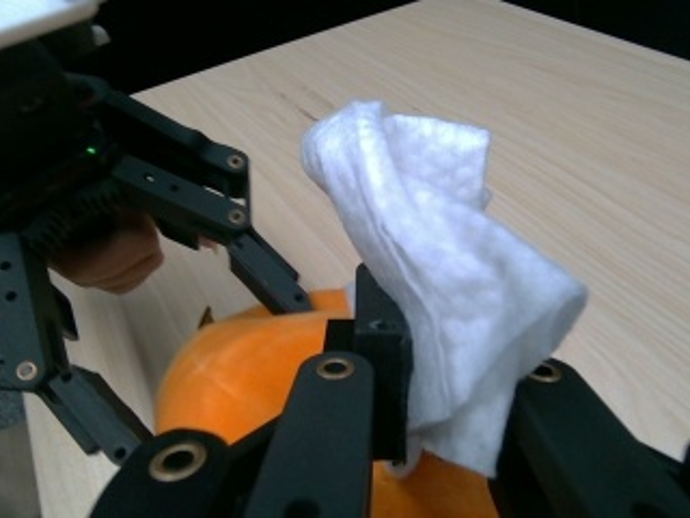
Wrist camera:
quick q: the white wipe at column 447, row 283 farther from cam than pixel column 645, row 270?
A. No B. Yes
Answer: A. No
Could you estimate how far pixel column 460, row 134 is from the camera?
A. 4.0 cm B. 11.8 cm C. 5.7 cm D. 8.2 cm
Answer: D. 8.2 cm
Say which is nearer to the lens: pixel column 378, row 365 or pixel column 307, row 210.
A. pixel column 307, row 210 B. pixel column 378, row 365
Answer: B. pixel column 378, row 365
